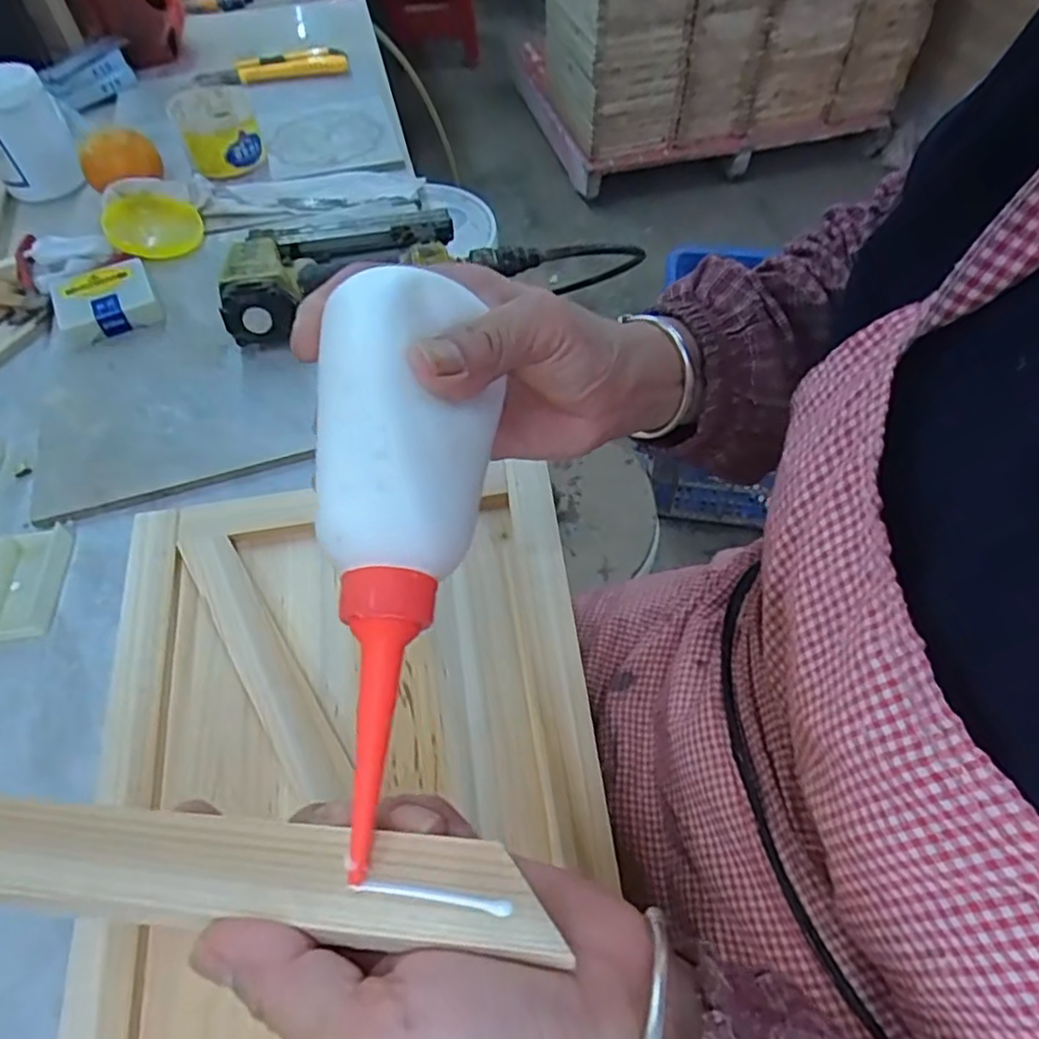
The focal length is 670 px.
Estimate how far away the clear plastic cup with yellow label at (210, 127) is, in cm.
67.0
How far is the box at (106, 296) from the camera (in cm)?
54.5
